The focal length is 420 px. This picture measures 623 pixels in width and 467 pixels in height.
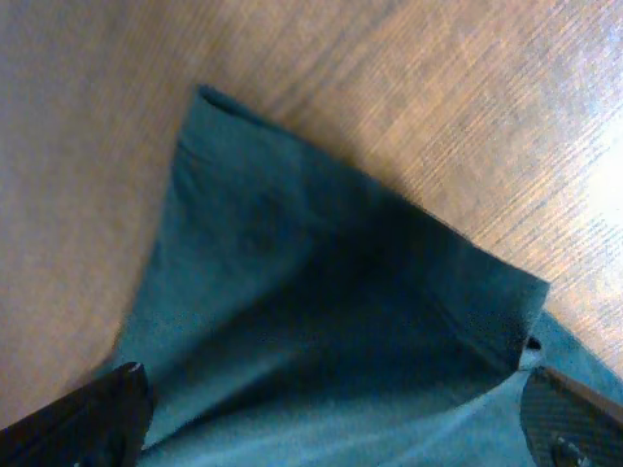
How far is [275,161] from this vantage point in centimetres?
16.4

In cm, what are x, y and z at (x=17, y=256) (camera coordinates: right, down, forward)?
(-15.8, 1.2, 23.5)

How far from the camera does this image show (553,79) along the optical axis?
124mm

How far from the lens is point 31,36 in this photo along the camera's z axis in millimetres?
183

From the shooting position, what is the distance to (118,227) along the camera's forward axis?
20.4 centimetres

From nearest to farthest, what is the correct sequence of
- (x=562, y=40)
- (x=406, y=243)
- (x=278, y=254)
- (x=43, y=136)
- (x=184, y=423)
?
1. (x=562, y=40)
2. (x=406, y=243)
3. (x=278, y=254)
4. (x=43, y=136)
5. (x=184, y=423)

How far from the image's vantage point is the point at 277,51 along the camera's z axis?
0.150 meters

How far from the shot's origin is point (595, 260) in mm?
137

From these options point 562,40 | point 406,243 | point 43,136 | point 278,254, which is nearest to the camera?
point 562,40

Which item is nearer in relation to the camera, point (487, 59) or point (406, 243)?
point (487, 59)

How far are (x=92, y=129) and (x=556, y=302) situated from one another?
20.1 cm

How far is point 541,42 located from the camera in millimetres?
122

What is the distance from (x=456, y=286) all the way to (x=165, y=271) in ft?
0.433

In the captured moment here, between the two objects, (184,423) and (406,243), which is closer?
(406,243)

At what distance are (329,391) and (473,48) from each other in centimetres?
15.1

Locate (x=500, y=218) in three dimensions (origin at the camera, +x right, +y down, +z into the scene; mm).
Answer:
(66, -5, 143)

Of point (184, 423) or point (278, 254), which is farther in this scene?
point (184, 423)

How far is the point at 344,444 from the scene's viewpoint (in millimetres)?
200

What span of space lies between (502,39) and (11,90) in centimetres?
20.7

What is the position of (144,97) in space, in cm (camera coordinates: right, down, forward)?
(-6.8, -5.5, 17.5)

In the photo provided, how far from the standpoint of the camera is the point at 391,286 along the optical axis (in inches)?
6.57

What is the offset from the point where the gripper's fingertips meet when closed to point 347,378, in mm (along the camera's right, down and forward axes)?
(11, 30, 93)

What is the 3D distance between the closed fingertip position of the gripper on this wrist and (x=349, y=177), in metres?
0.083

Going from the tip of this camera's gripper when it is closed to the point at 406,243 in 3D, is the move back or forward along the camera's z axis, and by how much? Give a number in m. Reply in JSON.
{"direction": "forward", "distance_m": 0.063}

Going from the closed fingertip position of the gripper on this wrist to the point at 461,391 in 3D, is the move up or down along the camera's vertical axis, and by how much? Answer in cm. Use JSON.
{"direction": "down", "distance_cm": 3.0}

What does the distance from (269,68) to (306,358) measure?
124mm

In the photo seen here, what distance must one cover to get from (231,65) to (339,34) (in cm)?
4.2
